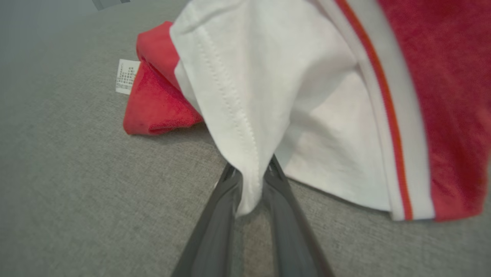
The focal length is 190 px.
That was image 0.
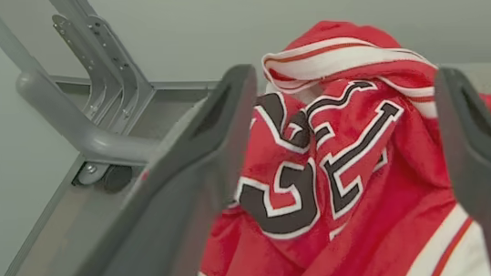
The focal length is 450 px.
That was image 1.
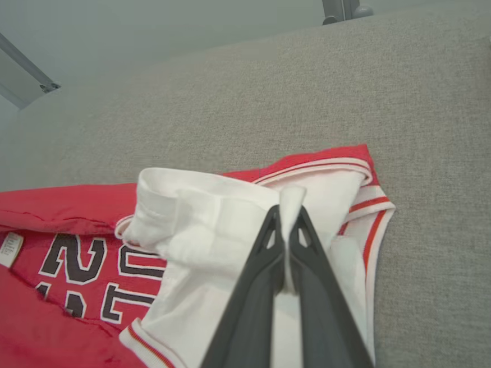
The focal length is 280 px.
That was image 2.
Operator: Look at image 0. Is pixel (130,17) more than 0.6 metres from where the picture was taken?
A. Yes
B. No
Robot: B
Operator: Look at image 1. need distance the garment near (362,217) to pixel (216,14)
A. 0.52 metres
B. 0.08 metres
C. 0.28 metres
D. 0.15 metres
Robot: A
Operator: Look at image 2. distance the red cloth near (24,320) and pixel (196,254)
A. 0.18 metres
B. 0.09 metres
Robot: A
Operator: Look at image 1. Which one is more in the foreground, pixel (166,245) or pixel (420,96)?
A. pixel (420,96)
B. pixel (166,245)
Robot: B
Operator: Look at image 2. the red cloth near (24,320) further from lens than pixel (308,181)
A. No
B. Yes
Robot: B
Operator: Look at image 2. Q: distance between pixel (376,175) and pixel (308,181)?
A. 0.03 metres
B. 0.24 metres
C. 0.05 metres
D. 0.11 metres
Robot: C
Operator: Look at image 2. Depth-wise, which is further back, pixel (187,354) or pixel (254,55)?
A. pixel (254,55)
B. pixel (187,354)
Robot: A
